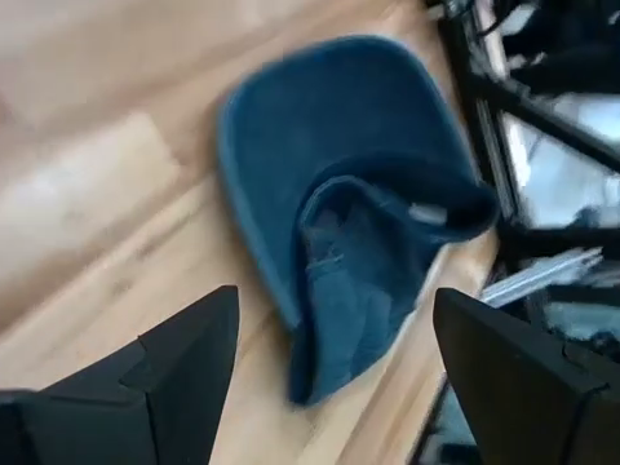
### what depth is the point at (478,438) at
86 millimetres

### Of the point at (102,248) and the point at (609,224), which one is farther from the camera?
the point at (609,224)

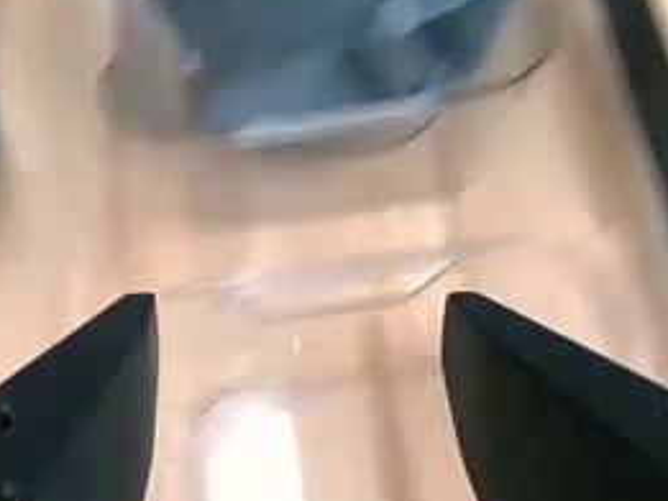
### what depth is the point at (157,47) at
434 millimetres

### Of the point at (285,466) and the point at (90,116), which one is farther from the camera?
the point at (90,116)

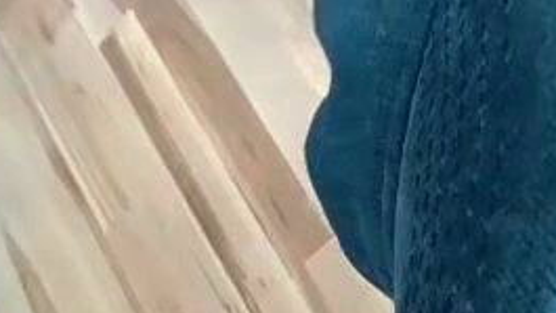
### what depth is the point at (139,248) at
521 millimetres

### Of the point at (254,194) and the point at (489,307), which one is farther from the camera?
the point at (254,194)

